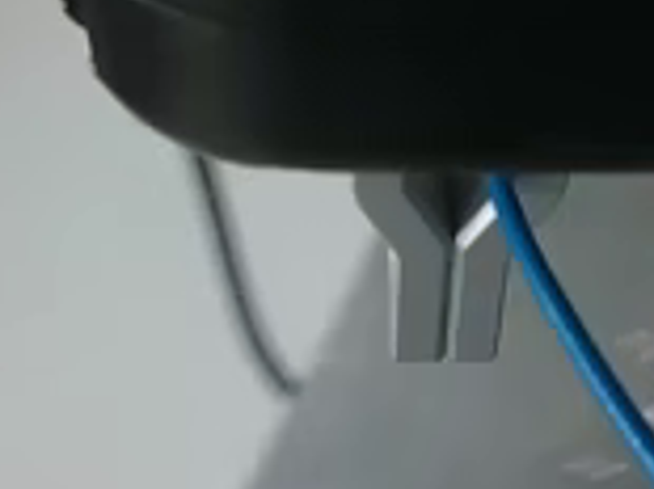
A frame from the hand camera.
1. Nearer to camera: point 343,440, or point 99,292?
point 343,440
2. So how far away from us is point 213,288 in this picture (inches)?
8.7 inches
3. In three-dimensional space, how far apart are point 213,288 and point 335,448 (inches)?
1.6 inches
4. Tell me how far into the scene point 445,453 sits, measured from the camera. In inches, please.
7.6 inches
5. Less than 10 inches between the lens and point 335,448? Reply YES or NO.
YES
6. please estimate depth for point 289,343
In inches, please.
8.3 inches
